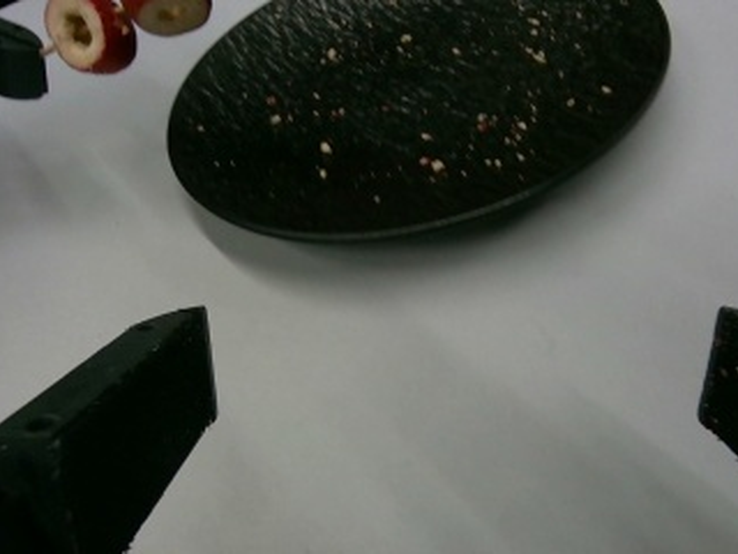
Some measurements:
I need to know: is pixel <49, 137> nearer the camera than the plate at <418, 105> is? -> No.
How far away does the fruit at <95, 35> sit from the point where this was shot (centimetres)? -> 19 cm.
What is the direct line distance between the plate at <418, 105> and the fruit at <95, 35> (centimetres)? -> 12 cm.
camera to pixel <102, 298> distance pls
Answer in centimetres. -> 20 cm.
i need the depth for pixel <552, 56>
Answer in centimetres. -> 19 cm.
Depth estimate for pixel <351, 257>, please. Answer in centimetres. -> 18 cm.
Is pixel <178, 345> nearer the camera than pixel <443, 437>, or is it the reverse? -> Pixel <178, 345>.
